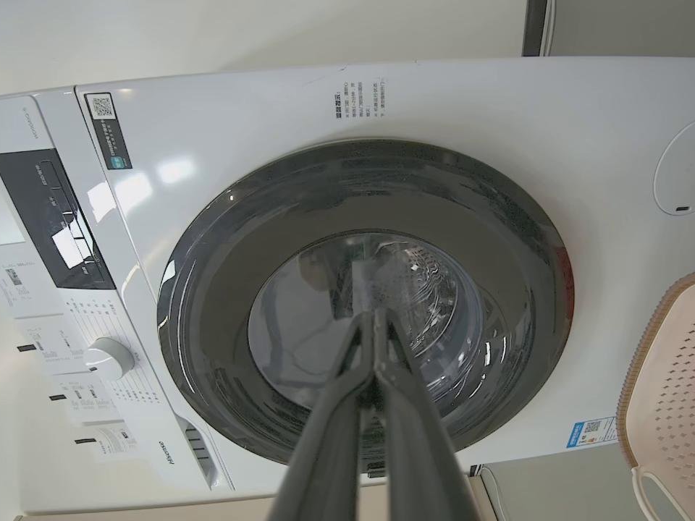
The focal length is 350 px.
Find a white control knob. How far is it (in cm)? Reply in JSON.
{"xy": [108, 357], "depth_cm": 46.7}
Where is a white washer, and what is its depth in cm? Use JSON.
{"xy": [524, 174], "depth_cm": 40.5}
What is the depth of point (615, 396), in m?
0.565
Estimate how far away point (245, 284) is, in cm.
39.7
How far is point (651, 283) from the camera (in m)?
0.481
